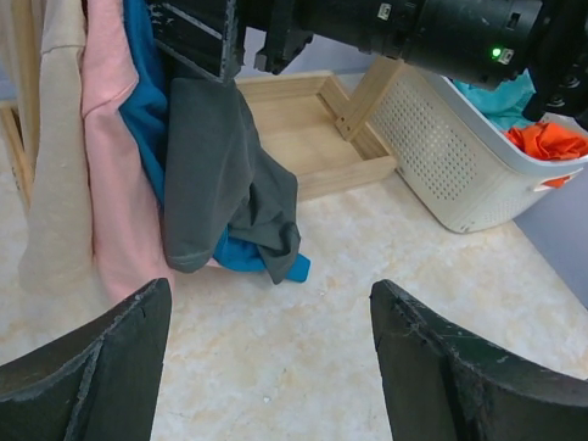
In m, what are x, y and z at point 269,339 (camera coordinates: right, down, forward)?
(-0.031, 0.150, 0.598)

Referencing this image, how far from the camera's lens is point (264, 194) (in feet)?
2.08

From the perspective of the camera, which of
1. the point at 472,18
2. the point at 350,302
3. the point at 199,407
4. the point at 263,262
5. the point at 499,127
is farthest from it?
the point at 499,127

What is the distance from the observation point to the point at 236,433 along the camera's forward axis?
0.52 metres

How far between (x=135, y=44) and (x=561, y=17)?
0.688 feet

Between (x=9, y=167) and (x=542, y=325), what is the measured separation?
2.711 ft

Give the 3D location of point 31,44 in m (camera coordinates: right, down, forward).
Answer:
(-0.233, -0.156, 0.409)

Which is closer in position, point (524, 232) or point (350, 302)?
point (350, 302)

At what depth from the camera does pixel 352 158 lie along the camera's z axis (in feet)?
2.80

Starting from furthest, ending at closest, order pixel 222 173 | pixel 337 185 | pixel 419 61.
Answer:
pixel 337 185
pixel 222 173
pixel 419 61

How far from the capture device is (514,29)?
0.683 feet

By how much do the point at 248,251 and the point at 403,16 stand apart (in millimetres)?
429

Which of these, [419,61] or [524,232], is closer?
[419,61]

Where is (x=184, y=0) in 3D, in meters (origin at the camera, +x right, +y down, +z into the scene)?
(-0.056, -0.111, 0.239)

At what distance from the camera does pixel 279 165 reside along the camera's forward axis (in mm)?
708

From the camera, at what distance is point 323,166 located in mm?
816

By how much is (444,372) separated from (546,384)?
0.061 ft

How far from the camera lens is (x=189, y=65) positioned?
0.26 m

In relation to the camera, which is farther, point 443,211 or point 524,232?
point 524,232

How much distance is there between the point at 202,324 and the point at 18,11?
0.38 metres

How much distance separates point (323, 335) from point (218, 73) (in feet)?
1.47

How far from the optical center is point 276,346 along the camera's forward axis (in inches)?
23.46

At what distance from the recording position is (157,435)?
0.49 metres
